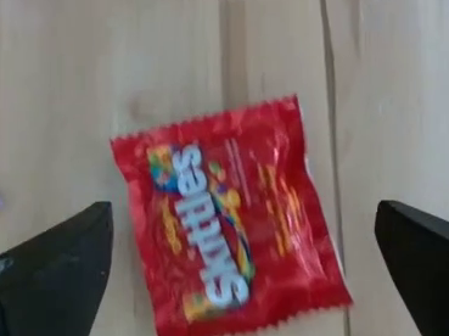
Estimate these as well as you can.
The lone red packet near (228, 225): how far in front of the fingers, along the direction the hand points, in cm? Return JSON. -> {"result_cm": 3.1}
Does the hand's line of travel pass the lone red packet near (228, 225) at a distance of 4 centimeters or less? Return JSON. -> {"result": true}
